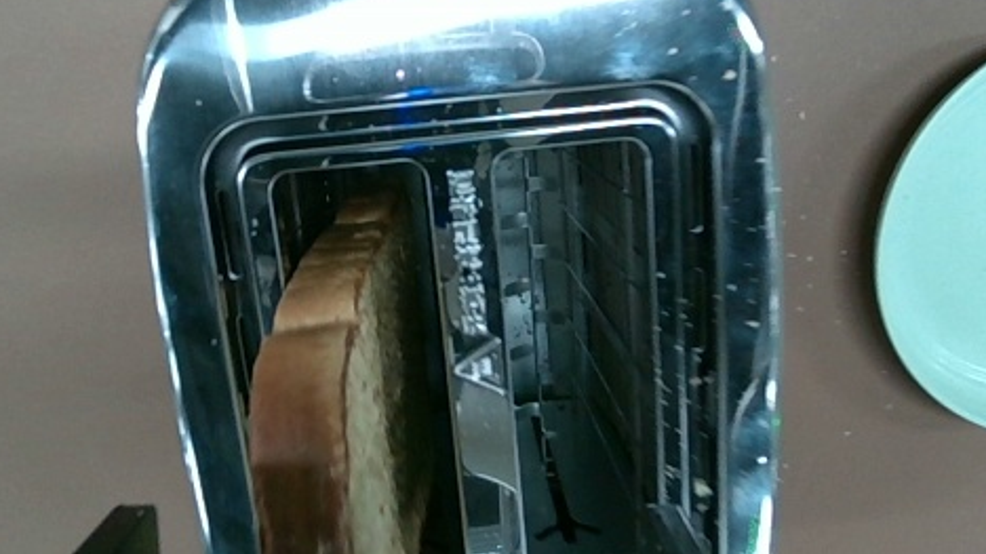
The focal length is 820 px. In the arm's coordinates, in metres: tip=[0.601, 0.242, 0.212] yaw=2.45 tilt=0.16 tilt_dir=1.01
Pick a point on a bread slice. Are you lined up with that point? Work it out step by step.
Bread slice: at (342, 462)
Going straight down, the gripper lands at: (410, 397)
Error right in the picture ≈ -0.011 m
Error up in the picture ≈ 0.016 m (as if seen from straight overhead; perspective puts the point's pixel below the landing spot)
Picture right, in the arm's axes = (cos(yaw), sin(yaw)) = (cos(2.45), sin(2.45)) = (-0.770, 0.638)
Picture up, in the arm's axes = (-sin(yaw), cos(yaw)) = (-0.638, -0.770)
Move = error right × picture right + error up × picture up = -0.011 × (-0.770, 0.638) + 0.016 × (-0.638, -0.770) = (-0.002, -0.019) m
Goal = tip + move = (0.601, 0.242) + (-0.002, -0.019) = (0.599, 0.223) m
Length of the move = √((-0.002)² + (-0.019)²) = 0.019 m
Lined up (within 0.02 m)? 0.019 < 0.02, so yes
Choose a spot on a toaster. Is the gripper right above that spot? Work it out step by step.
Toaster: at (542, 66)
Going straight down, the gripper lands at: (410, 397)
Error right in the picture ≈ 0.033 m
Error up in the picture ≈ 0.087 m
Picture right, in the arm's axes = (cos(yaw), sin(yaw)) = (cos(2.45), sin(2.45)) = (-0.770, 0.638)
Picture up, in the arm's axes = (-sin(yaw), cos(yaw)) = (-0.638, -0.770)
Move = error right × picture right + error up × picture up = 0.033 × (-0.770, 0.638) + 0.087 × (-0.638, -0.770) = (-0.081, -0.046) m
Goal = tip + move = (0.601, 0.242) + (-0.081, -0.046) = (0.520, 0.196) m
Length of the move = √((-0.081)² + (-0.046)²) = 0.093 m
Lined up (within 0.02 m)? 0.093 ≥ 0.02, so no
